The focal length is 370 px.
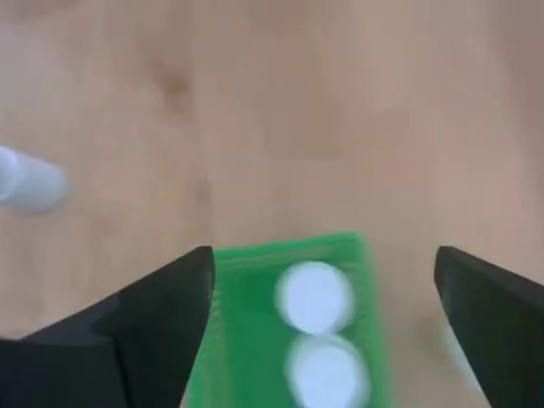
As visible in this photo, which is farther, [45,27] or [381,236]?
[45,27]

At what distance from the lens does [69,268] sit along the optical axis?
0.899ft

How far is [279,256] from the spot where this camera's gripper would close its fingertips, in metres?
0.154

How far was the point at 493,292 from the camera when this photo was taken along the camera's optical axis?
2.91 inches

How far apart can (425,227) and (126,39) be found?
0.271 metres

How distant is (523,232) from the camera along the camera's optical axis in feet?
0.810

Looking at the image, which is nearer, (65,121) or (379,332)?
(379,332)

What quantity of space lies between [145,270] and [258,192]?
0.100 metres

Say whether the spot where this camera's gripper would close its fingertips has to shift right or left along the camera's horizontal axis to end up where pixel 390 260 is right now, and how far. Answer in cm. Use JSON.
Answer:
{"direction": "right", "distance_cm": 6.9}

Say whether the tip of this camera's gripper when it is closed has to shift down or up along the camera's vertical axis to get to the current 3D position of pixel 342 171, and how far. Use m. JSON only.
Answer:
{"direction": "up", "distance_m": 0.042}

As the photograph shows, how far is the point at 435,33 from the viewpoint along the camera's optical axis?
0.268m

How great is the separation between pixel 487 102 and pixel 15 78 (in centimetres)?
36.7

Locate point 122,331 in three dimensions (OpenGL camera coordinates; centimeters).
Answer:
(-2.4, -2.1, -6.0)

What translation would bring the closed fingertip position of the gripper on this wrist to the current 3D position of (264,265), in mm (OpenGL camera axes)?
(-19, -26, -153)

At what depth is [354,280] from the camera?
0.835ft

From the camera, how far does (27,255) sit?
10.99 inches

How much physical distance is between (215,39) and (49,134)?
0.150 metres

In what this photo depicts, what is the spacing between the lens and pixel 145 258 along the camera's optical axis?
0.270m

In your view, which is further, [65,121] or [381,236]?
[65,121]

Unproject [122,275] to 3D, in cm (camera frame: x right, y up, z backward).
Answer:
(-10.8, -5.2, -26.9)

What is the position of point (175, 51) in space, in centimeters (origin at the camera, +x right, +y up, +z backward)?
(-7.6, 11.9, -28.8)

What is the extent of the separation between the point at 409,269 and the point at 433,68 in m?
0.148

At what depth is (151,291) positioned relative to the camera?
0.074 m

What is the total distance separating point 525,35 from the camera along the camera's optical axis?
0.260 meters

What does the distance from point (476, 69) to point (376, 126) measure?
0.277 ft
